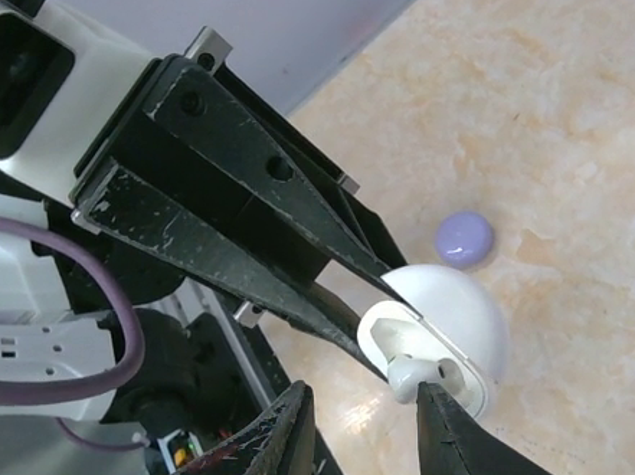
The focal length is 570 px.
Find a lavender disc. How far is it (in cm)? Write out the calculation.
Position in the image: (467, 235)
Edge pixels: (437, 252), (490, 226)
Size in pixels = sqrt((490 - 437)^2 + (252 - 226)^2) = 59 px
True size: about 4.9 cm
Depth = focal length * true size / size in pixels = 570 * 4.9 / 59 = 47.3 cm
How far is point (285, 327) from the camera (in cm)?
55.2
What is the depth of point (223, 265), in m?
0.19
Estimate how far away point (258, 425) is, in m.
0.11
